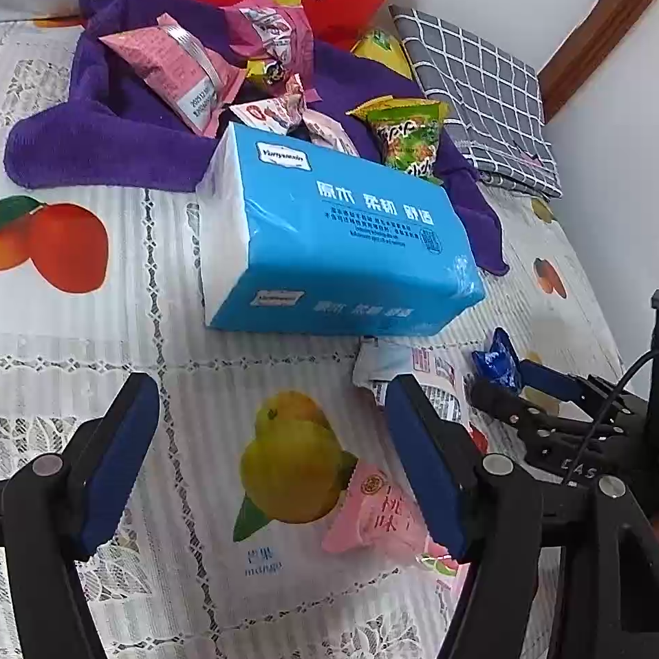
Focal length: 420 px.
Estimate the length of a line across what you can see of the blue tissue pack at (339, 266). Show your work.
Physical size: about 9.7 cm
Edge pixels: (337, 334), (344, 154)
Size in pixels = sqrt((344 - 337)^2 + (334 - 154)^2) = 180 px
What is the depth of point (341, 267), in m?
0.181
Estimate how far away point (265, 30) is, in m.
0.281
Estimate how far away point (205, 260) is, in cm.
21.3
